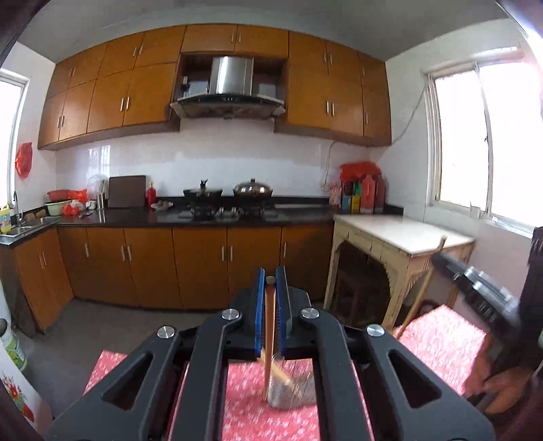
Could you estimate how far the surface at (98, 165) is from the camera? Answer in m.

~1.489 m

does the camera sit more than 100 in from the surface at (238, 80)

no

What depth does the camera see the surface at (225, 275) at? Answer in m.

~1.426 m

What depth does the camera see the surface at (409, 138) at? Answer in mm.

~1494 mm

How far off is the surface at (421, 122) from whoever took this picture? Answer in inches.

~51.3 in

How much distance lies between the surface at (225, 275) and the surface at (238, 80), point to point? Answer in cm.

~149.1 cm

